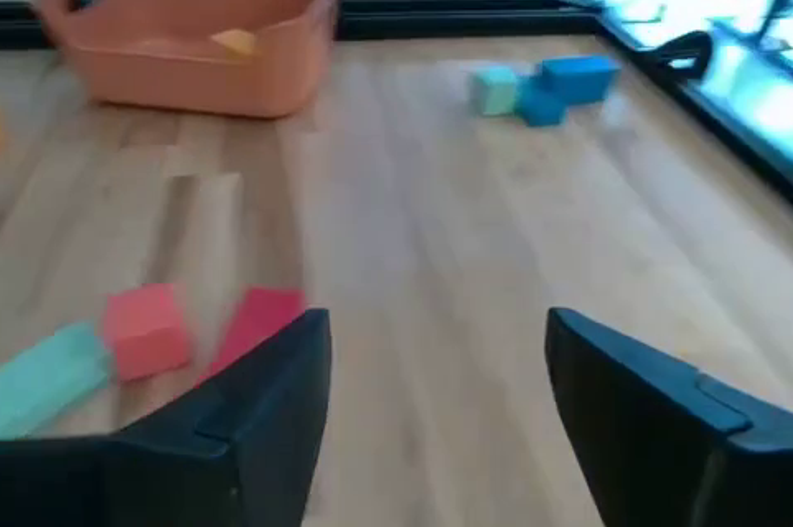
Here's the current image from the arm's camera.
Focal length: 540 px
- Scanning the picture left to right like English text, which would you reach first, the light green block at pixel (495, 79) or the red bar block at pixel (144, 325)?
Options: the light green block | the red bar block
- the red bar block
- A curtain is raised over the photo from its bottom edge. Which of the light green block at pixel (495, 79) or the red bar block at pixel (144, 325) gets covered first?
Options: the red bar block | the light green block
- the red bar block
- In which direction, left or right, would the red bar block at pixel (144, 325) travel across the frame if it were brought toward the middle?
Options: right | left
- right
- Plotting raw top-origin pixel (x, y) centers on a standard y-up chart, which point sits nearer the chart's bottom, the light green block at pixel (495, 79) or the red bar block at pixel (144, 325)?
Options: the red bar block | the light green block
- the light green block
